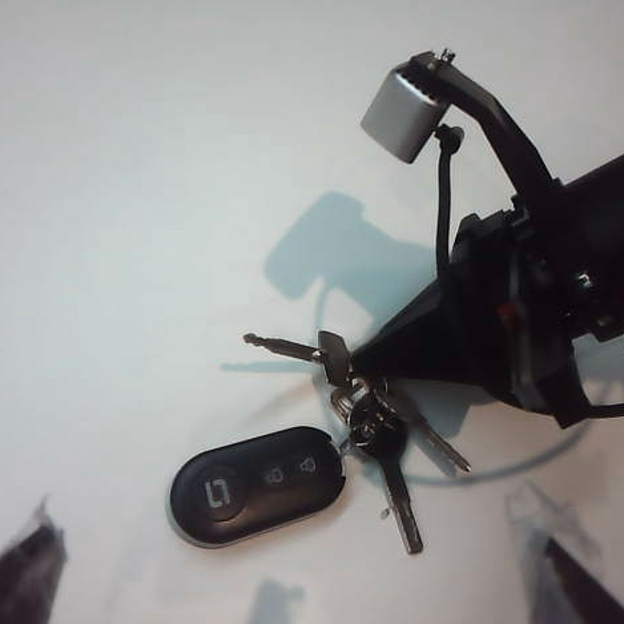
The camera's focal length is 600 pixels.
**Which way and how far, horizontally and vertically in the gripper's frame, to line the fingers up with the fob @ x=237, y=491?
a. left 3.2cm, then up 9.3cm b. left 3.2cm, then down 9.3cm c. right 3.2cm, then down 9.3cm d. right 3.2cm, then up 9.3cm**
b.

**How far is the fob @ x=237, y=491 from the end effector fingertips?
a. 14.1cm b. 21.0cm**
a.

